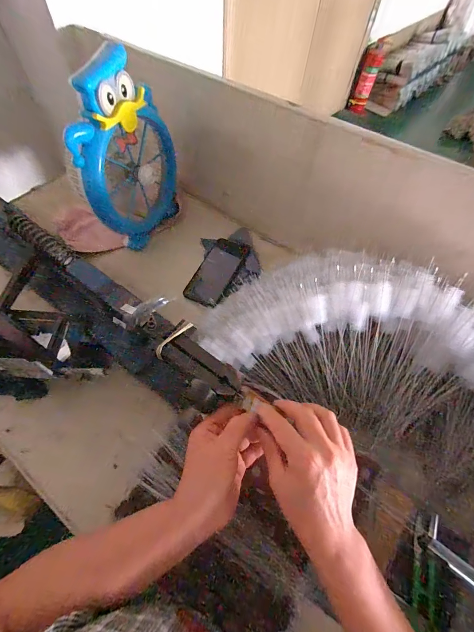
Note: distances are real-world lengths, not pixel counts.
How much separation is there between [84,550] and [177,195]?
661 mm

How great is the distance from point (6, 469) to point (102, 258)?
1.382 ft

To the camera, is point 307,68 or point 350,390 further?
point 307,68

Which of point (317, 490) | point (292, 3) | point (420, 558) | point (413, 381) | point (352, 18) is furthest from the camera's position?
point (352, 18)

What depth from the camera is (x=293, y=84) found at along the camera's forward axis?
2124 mm

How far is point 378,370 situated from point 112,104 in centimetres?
57.5

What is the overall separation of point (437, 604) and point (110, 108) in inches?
30.47

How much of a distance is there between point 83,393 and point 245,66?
7.815ft

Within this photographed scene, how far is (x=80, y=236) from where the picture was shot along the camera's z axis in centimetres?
70.8

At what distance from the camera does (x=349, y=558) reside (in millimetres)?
245

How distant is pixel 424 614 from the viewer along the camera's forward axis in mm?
326

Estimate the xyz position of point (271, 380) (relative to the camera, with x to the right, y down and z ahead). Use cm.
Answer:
(5.4, 9.9, 45.2)

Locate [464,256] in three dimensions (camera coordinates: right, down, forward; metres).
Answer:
(0.389, -0.102, 0.505)

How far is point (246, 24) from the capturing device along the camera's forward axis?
5.936ft

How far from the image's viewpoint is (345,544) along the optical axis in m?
0.248

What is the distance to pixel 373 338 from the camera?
415 millimetres

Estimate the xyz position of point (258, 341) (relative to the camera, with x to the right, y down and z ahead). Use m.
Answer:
(0.031, 0.038, 0.436)

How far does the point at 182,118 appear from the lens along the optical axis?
0.654 meters

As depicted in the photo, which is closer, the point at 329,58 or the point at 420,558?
the point at 420,558

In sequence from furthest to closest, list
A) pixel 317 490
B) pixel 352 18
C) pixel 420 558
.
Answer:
1. pixel 352 18
2. pixel 420 558
3. pixel 317 490

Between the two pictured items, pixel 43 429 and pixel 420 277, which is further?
pixel 43 429

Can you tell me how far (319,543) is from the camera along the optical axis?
9.92 inches

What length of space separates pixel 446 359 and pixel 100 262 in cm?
62.7
